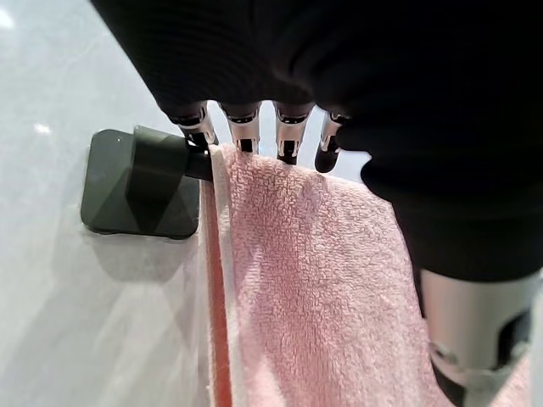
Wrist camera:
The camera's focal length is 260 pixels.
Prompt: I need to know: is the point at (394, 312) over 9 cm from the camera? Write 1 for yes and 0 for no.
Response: 1

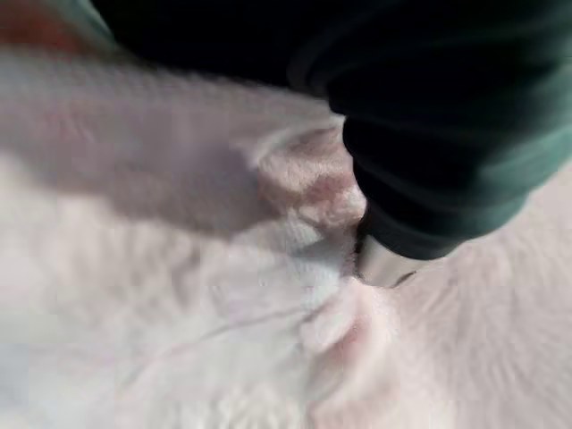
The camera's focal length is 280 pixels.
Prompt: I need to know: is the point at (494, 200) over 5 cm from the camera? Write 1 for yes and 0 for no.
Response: 1

